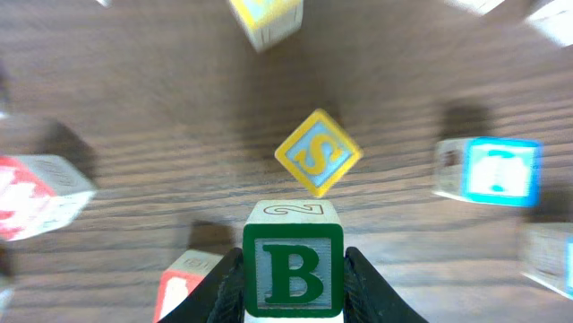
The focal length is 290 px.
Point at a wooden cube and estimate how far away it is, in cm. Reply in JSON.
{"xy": [293, 247], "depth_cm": 8.2}
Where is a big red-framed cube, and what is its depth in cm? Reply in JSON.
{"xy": [185, 273], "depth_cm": 13.7}
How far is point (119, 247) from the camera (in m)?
0.17
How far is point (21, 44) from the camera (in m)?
0.16
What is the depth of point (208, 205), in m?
0.17
